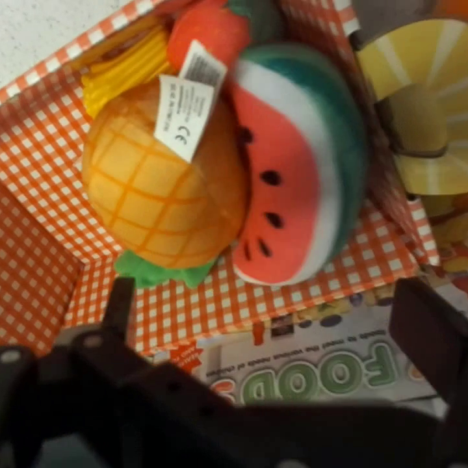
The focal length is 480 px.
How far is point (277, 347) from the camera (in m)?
0.261
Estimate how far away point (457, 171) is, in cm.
19.3
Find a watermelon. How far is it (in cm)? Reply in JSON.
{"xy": [299, 119], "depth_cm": 18.9}
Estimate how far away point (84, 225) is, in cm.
36.1
